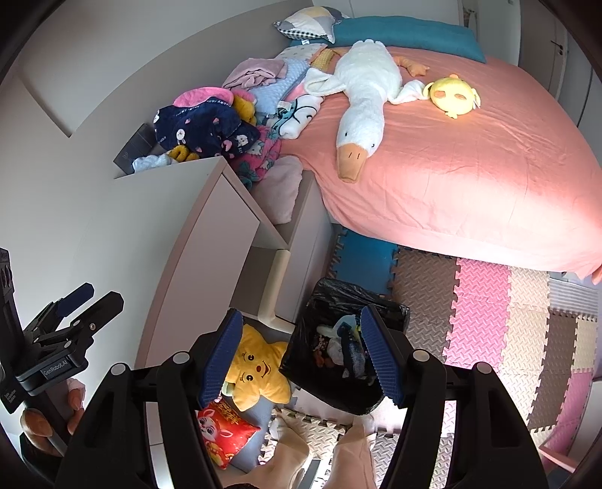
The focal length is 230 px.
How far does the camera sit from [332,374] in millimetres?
752

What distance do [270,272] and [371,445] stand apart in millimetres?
741

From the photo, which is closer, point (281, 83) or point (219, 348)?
point (219, 348)

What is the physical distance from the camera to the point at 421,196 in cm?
62.3

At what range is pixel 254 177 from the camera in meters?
0.634

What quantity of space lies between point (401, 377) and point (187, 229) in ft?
1.007

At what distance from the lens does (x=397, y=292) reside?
2.849 ft

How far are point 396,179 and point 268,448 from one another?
1.116m

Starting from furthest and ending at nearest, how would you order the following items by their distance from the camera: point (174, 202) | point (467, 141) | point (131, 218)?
1. point (467, 141)
2. point (131, 218)
3. point (174, 202)

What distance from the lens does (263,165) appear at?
0.644 m

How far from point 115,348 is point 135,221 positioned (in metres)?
0.225

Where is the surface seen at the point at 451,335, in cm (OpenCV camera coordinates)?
(58.6, 32.3, 72.4)

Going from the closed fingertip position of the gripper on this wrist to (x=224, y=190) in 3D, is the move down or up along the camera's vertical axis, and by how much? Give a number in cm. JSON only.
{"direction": "up", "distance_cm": 13.8}

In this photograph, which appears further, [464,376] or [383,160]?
[383,160]

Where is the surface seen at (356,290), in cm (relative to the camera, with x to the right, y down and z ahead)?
(17.4, 11.9, 71.6)

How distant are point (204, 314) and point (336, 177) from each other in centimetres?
54.1

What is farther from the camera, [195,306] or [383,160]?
[383,160]

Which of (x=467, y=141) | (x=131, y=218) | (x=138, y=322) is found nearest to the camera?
(x=138, y=322)

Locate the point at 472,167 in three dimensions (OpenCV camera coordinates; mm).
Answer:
(505, -254, 511)

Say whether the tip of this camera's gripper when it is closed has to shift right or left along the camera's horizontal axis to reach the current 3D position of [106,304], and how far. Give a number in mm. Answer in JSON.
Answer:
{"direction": "left", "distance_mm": 150}

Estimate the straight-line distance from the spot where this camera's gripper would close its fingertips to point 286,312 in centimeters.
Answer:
54.2

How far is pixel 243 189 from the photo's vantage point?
0.396 meters

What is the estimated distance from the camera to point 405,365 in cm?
7.0

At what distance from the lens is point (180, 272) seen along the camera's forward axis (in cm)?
29.0

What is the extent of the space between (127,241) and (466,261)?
1.134 meters

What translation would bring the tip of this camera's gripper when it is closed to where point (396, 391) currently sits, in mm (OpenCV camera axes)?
(31, 11, -65)

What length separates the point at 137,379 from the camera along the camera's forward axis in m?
0.061
